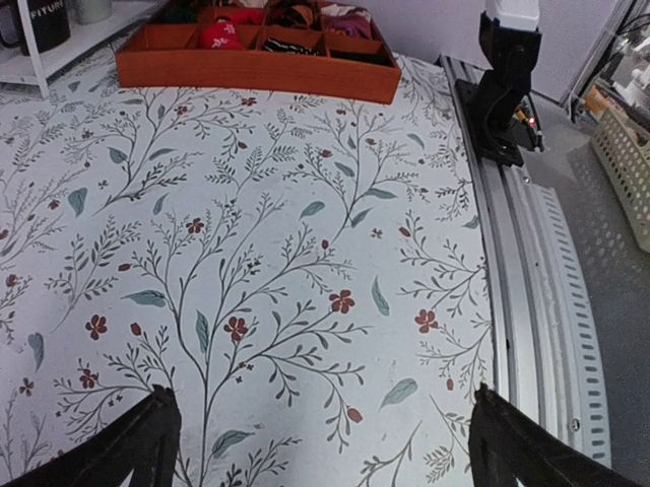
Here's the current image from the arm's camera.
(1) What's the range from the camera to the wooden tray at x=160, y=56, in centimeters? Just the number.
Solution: 32.1
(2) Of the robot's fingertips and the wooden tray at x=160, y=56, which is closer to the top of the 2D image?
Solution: the wooden tray at x=160, y=56
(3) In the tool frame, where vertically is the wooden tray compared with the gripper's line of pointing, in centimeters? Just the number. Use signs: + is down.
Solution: -13.2
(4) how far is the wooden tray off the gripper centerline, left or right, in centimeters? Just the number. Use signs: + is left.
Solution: 18.1
